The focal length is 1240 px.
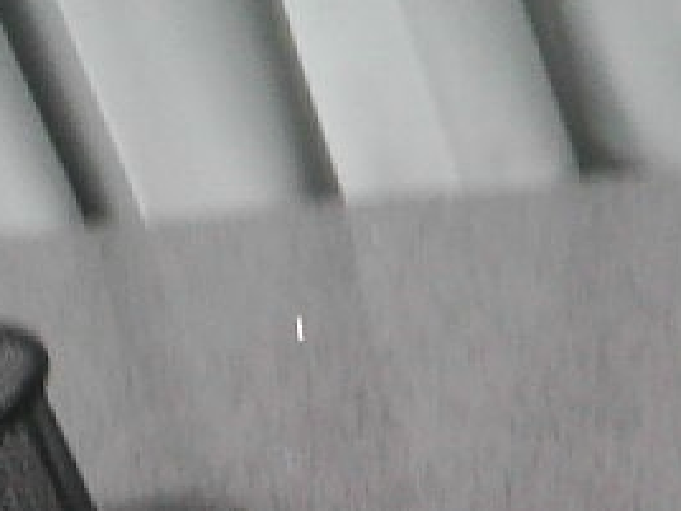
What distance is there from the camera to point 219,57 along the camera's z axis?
64.3cm

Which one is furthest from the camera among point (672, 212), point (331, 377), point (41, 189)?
point (41, 189)

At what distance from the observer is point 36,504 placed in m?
0.36

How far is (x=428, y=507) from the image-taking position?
407 millimetres

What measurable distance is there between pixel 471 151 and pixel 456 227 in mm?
52

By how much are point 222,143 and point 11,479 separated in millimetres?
338

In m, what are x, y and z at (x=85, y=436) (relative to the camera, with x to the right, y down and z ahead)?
(-0.101, 0.072, 0.510)

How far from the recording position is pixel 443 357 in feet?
1.61

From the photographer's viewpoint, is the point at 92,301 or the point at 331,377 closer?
the point at 331,377

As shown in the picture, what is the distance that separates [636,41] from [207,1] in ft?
0.70

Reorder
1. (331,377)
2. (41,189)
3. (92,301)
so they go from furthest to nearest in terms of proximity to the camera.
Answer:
(41,189) → (92,301) → (331,377)

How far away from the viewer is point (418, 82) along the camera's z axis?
61.4 centimetres

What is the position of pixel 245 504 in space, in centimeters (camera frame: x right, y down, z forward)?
(-3.3, 8.6, 43.7)

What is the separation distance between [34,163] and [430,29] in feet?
0.80

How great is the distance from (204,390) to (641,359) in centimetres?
17.9

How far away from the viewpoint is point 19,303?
0.64 meters

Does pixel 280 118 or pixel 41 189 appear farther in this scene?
pixel 41 189

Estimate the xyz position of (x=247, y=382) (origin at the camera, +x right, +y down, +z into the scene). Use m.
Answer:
(-0.037, 0.052, 0.514)

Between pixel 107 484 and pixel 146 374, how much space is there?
0.08 meters

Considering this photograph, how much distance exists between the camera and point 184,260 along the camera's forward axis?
63.9cm

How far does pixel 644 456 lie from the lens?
0.40 metres

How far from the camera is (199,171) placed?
0.68 metres
